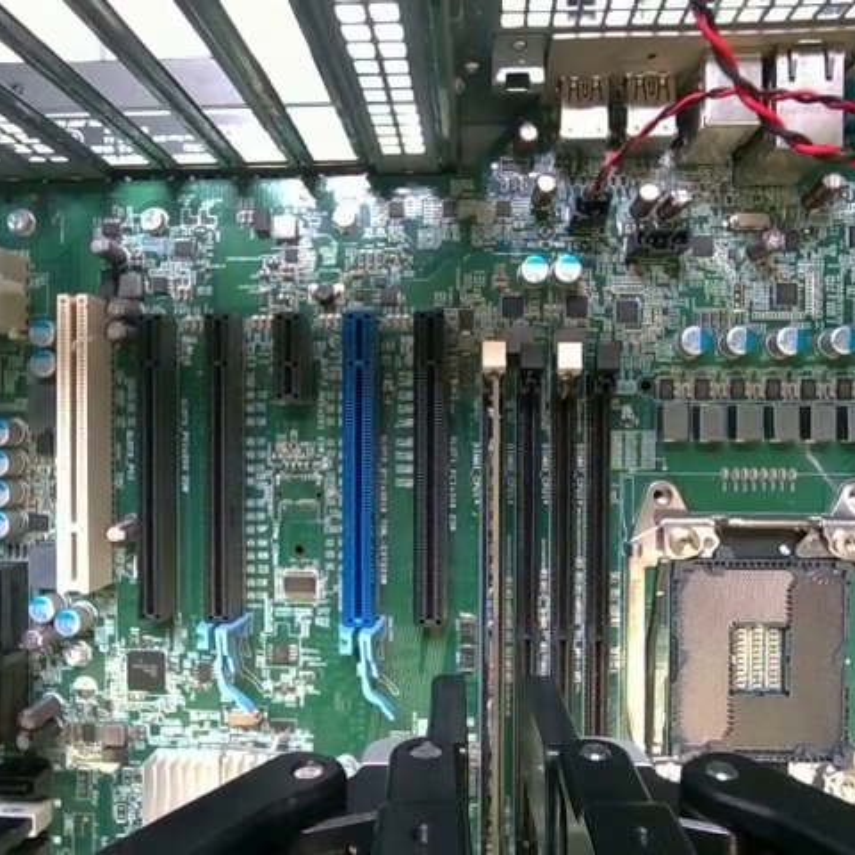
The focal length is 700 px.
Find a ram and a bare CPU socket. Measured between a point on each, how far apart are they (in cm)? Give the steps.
Ram: at (494, 537), depth: about 20.5 cm
Bare CPU socket: at (757, 651), depth: about 20.2 cm
Difference in the image plane: about 8.3 cm
Depth difference = 20.5 - 20.2 = 0.3 cm
Distance = sqrt(difference in the image plane^2 + depth difference^2) = sqrt(8.3^2 + 0.3^2) = 8.3 cm
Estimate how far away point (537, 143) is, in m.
0.205
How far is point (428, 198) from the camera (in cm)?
20.8
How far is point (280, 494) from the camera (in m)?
0.211
